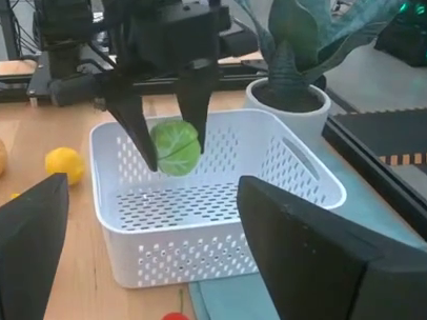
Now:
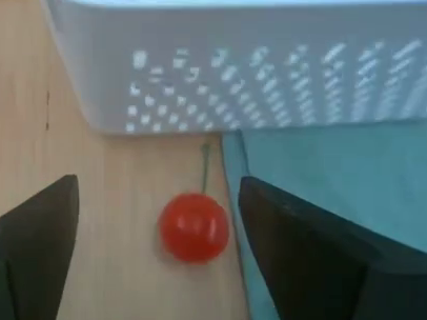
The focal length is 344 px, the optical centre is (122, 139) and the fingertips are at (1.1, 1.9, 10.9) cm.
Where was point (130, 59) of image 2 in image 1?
[137, 249]
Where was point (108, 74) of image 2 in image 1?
[128, 256]
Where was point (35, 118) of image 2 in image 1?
[89, 283]
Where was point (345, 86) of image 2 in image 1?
[238, 255]
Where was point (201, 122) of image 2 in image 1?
[174, 277]
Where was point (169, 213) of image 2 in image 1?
out of view
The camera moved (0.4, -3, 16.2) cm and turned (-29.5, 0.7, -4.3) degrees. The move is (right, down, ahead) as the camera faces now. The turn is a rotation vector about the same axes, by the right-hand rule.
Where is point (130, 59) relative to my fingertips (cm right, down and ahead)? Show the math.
In image 1: (137, 249)
Lens distortion: small
With the camera's turn undone = (137, 249) rotated by (29.5, -0.7, 4.3) degrees = (131, 68)
Parallax in y = 68 − 59 = 9 px, too small to triangulate
Depth by eye ≈ 9.5 cm
Right of the camera = (x − centre x) × depth ÷ focal length = (130 − 122) × 9.5 ÷ 344 = 0.2 cm
Down from the camera = (y − centre y) × depth ÷ focal length = (59 − 139) × 9.5 ÷ 344 = -2.2 cm
From the fingertips = (right, down, depth) − fingertips = (0.2, -2.2, 9.5) − (1.1, 1.9, 10.9) = (-0.9, -4.1, -1.4) cm
Would closing now pinch that exact spot? no
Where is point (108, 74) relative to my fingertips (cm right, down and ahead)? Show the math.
In image 1: (128, 256)
Lens distortion: small, but the shift is too small to rely on once the turn is undone
Depth by eye ≈ 10.3 cm
Right of the camera = (x − centre x) × depth ÷ focal length = (108 − 122) × 10.3 ÷ 344 = -0.4 cm
Down from the camera = (y − centre y) × depth ÷ focal length = (74 − 139) × 10.3 ÷ 344 = -1.9 cm
From the fingertips = (right, down, depth) − fingertips = (-0.4, -1.9, 10.3) − (1.1, 1.9, 10.9) = (-1.5, -3.8, -0.6) cm
Would closing now pinch that exact spot? no
